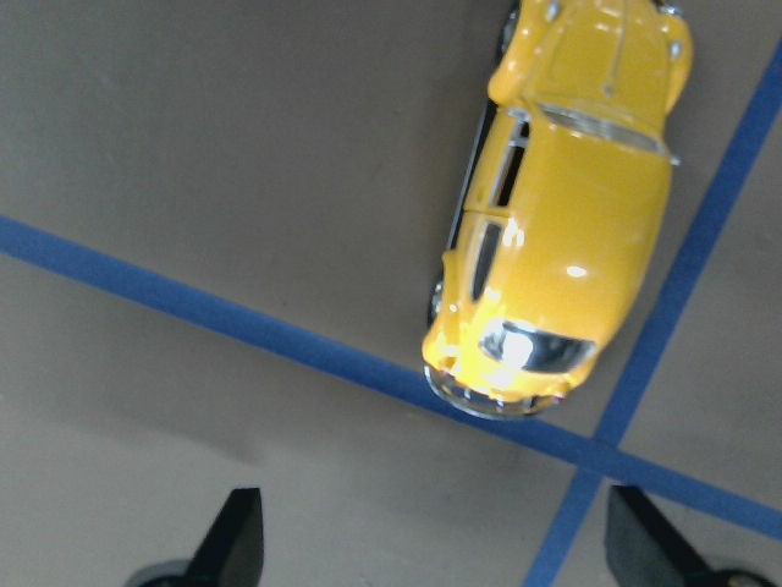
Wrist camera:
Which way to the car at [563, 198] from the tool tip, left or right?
right
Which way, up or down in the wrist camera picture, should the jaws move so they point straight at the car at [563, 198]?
up
